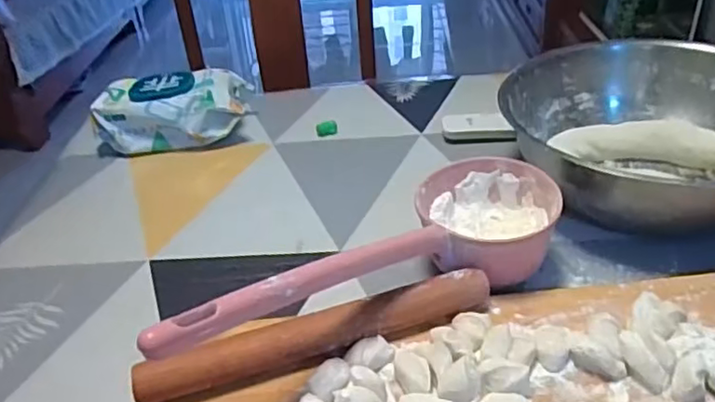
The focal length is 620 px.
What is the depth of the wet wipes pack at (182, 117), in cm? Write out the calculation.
Opposite edges: (90, 110), (254, 91)
True span ≈ 21.6 cm
Span in the image = √((254 − 90)² + (110 − 91)²) = 165 px
Depth = focal length × true span / span in the image = 620 × 21.6 / 165 = 81.2 cm
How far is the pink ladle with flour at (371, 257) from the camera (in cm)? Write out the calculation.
Opposite edges: (138, 335), (548, 246)
True span ≈ 30.8 cm
Span in the image = √((548 − 138)² + (335 − 246)²) = 420 px
Depth = focal length × true span / span in the image = 620 × 30.8 / 420 = 45.5 cm
